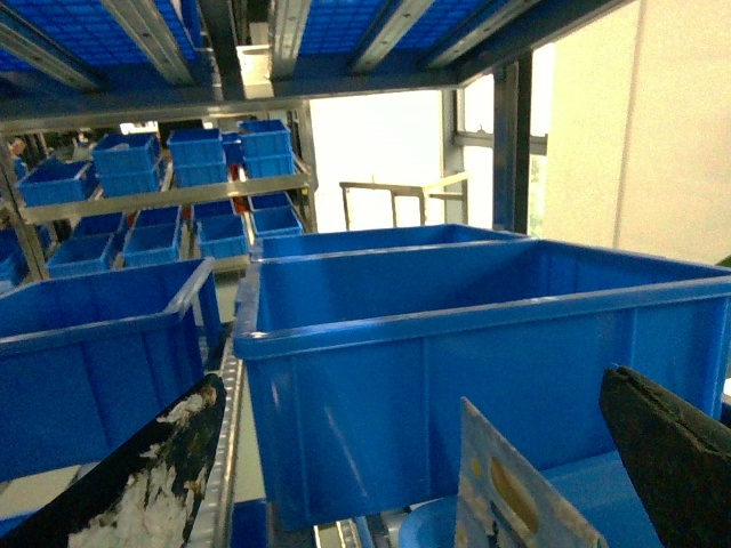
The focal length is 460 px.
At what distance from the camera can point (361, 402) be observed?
0.352 metres

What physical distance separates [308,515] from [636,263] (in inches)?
18.28

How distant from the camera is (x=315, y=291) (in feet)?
2.204

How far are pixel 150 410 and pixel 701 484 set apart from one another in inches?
23.50

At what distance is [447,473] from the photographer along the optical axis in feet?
1.276

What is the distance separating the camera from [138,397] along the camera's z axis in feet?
1.802

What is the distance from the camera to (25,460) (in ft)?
1.743

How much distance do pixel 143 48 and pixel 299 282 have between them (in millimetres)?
366

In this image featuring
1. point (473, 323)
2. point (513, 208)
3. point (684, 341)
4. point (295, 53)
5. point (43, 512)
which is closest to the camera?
point (43, 512)

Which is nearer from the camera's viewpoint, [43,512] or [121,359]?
[43,512]

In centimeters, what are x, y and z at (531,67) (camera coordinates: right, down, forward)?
(27.5, -38.9, 81.8)

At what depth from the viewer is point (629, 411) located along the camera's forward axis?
92 millimetres

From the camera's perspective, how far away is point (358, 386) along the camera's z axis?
0.347 meters

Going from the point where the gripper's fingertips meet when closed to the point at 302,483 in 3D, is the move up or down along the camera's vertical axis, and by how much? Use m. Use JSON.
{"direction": "down", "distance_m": 0.133}

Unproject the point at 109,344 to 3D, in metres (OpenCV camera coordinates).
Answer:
(-0.307, 0.068, 0.522)

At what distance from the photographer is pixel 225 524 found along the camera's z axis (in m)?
0.501

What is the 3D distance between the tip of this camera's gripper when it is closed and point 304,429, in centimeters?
26.8

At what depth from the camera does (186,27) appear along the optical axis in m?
0.660

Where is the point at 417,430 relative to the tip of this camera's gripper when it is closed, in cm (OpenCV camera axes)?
(2.4, 9.6, 27.2)

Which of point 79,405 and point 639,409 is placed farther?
point 79,405

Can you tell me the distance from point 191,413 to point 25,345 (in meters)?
0.535

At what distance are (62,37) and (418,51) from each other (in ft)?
1.818

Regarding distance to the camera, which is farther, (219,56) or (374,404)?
(219,56)

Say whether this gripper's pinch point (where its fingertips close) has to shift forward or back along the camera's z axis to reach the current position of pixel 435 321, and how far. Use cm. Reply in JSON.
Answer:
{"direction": "forward", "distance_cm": 24.6}

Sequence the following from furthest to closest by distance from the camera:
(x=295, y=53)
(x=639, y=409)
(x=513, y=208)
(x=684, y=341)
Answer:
(x=513, y=208)
(x=295, y=53)
(x=684, y=341)
(x=639, y=409)

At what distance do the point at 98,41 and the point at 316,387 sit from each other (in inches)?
23.47

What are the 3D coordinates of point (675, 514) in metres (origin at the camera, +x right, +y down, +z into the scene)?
(0.052, 0.040, 0.080)
